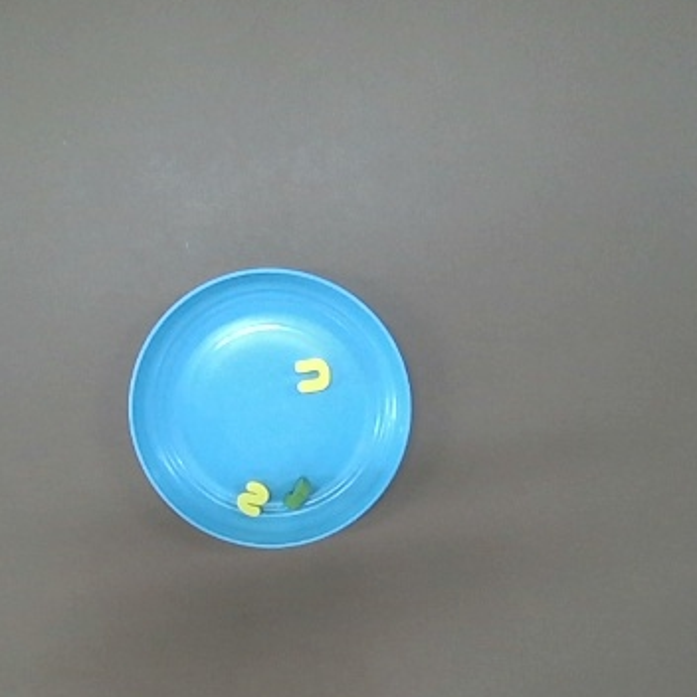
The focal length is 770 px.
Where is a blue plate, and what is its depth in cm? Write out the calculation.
Location: (226, 418)
Endpoints: (129, 408), (410, 408)
Apparent size = 410 - 129 = 281 px
Physical size: about 19.7 cm
Depth = focal length * physical size / apparent size = 770 * 19.7 / 281 = 54.0 cm
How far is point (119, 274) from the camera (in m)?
0.55
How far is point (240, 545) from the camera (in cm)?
57.8
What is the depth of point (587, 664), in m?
0.59
